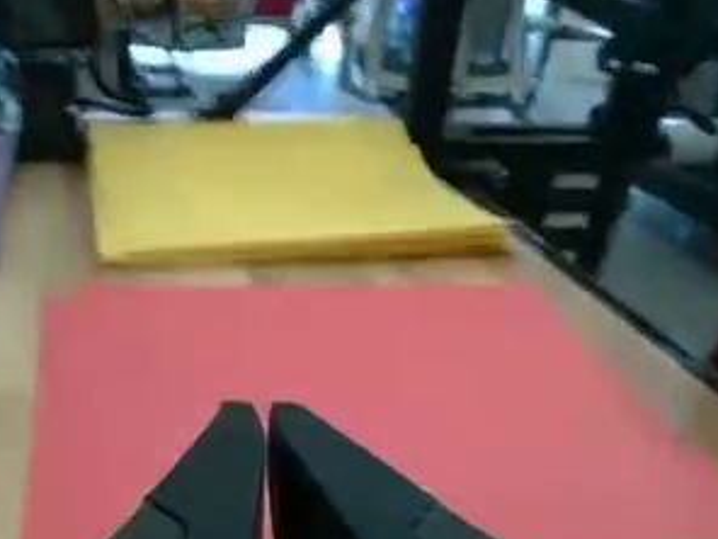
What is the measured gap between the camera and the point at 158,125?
763 millimetres

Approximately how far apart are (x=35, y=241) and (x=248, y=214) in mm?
163

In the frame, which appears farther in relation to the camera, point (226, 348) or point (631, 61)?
point (631, 61)

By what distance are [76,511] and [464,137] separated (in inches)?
25.96

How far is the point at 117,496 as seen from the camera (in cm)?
31.6

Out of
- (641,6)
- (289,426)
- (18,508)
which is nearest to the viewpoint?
(289,426)

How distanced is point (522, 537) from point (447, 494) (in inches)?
1.40

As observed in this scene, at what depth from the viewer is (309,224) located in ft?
1.970

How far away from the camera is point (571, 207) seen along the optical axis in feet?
3.114

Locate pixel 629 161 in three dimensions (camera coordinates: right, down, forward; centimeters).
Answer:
(29.1, -11.8, 95.4)

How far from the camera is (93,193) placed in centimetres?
61.0

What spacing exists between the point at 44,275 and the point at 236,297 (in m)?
0.128

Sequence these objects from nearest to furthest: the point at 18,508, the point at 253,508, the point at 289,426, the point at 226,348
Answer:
1. the point at 253,508
2. the point at 289,426
3. the point at 18,508
4. the point at 226,348

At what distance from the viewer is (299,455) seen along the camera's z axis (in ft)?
0.284

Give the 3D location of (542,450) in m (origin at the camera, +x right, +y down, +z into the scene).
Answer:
(0.085, 0.087, 0.398)

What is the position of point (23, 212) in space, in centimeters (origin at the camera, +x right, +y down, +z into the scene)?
(-26.2, -4.6, 58.0)

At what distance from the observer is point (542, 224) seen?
93.9 centimetres

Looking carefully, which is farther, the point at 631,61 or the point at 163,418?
the point at 631,61

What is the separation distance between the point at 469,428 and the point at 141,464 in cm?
16.3

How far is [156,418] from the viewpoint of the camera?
1.213 feet

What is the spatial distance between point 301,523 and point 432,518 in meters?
0.017

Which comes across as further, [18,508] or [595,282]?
[595,282]

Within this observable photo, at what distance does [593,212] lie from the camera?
3.157 feet
